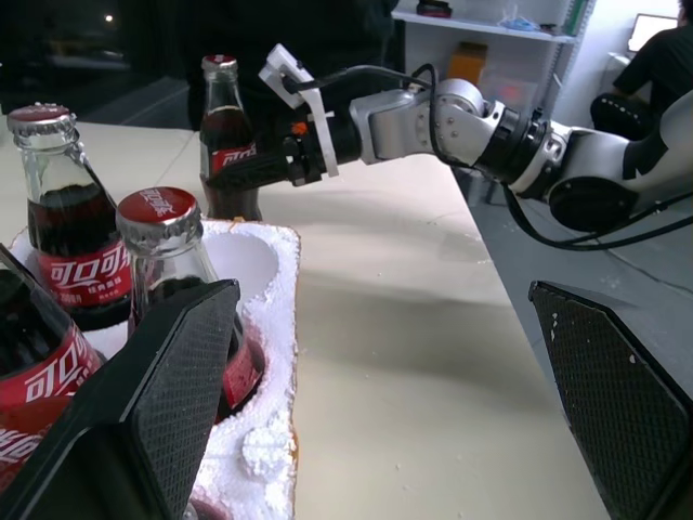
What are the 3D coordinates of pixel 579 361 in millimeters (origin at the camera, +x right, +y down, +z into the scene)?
(45, 19, 82)

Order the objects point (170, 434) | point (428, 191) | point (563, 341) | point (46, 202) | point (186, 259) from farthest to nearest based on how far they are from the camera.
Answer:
point (428, 191)
point (46, 202)
point (186, 259)
point (563, 341)
point (170, 434)

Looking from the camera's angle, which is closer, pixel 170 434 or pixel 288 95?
pixel 170 434

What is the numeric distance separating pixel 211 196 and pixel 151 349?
35.2 centimetres

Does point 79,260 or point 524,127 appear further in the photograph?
point 524,127

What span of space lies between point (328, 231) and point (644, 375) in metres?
0.415

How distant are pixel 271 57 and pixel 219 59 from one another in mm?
42

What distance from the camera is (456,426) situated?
0.289m

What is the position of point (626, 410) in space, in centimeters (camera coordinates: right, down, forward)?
(4.5, 2.4, 6.8)

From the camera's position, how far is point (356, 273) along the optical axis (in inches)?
16.28

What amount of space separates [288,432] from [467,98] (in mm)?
295

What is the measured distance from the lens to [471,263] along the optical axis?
449mm

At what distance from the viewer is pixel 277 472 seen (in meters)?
0.165

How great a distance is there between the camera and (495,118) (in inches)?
13.84

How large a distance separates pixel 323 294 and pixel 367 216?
156 mm

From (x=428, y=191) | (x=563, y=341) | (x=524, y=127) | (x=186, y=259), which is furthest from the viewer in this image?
(x=428, y=191)

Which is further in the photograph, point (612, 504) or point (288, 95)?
point (288, 95)

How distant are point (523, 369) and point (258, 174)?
0.275 meters

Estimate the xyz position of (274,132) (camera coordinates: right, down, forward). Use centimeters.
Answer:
(-6.4, -11.4, 37.9)

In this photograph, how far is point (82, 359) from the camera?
0.194 metres

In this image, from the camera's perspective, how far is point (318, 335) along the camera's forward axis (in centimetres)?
34.5

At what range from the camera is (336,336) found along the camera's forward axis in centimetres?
34.5

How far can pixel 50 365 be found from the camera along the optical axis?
17.7 cm
